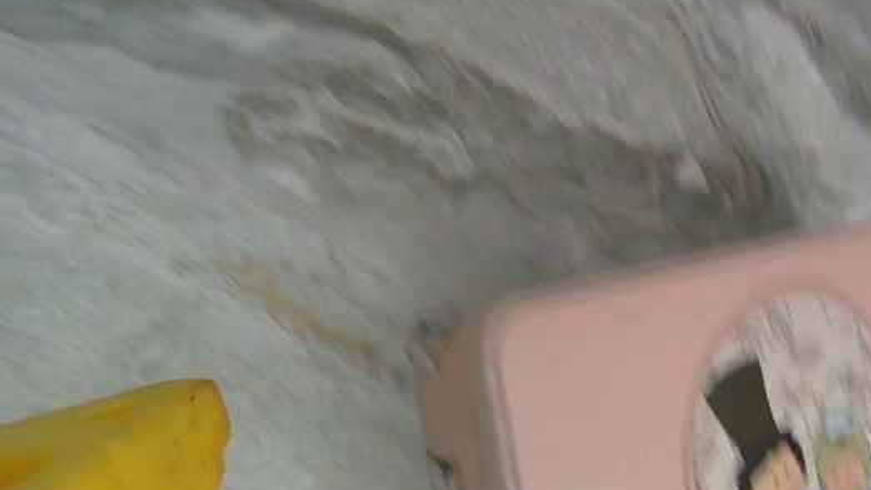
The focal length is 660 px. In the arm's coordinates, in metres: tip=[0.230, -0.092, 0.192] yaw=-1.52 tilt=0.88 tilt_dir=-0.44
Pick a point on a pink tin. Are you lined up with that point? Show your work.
Pink tin: at (675, 415)
Going straight down, the gripper lands at: (304, 377)
Gap right in the image ≈ 0.102 m
Gap up in the image ≈ -0.010 m
Image right, in the arm's axes = (cos(yaw), sin(yaw)) = (cos(-1.52), sin(-1.52)) = (0.051, -0.999)
Image up, in the arm's axes = (-sin(yaw), cos(yaw)) = (0.999, 0.051)
Move = gap right * image right + gap up * image up = 0.102 * (0.051, -0.999) + (-0.010) * (0.999, 0.051) = (-0.005, -0.102) m
New position = tip + move = (0.230, -0.092) + (-0.005, -0.102) = (0.225, -0.194) m
Length of the move = sqrt((-0.005)^2 + (-0.102)^2) = 0.102 m
Lined up (within 0.02 m)? 0.102 >= 0.02, so no
